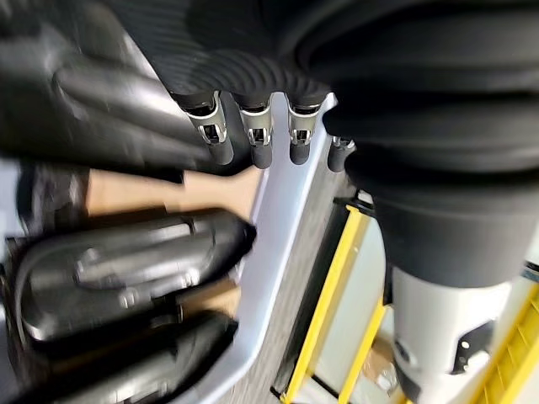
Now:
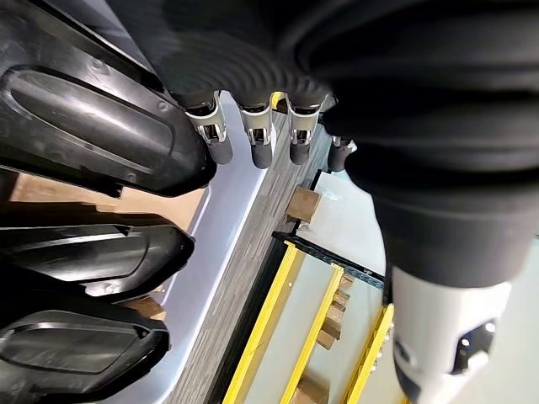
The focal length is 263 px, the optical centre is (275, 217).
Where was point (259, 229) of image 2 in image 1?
[320, 196]
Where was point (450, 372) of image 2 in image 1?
on the gripper
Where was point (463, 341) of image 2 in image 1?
on the gripper
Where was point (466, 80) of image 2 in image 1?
on the gripper
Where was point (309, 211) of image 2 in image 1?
hidden
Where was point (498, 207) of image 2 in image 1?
on the gripper
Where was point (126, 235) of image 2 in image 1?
[194, 230]
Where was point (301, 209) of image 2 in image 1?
hidden
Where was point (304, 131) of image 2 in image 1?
on the gripper
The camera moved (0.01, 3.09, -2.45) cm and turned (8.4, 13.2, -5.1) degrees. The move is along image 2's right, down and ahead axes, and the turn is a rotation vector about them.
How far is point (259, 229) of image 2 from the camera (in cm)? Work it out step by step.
Match in image 1: (320, 196)
Lens distortion: small
Without the rotation = (320, 196) rotated by (-8.4, -13.2, 5.1) degrees = (259, 236)
Shift in y = 236 − 229 = 7 px, too small to triangulate
Depth by eye ≈ 133.3 cm
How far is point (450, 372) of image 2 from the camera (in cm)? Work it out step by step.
Match in image 1: it moves with the camera, so can't triangulate
Depth by eye ≈ 6.4 cm
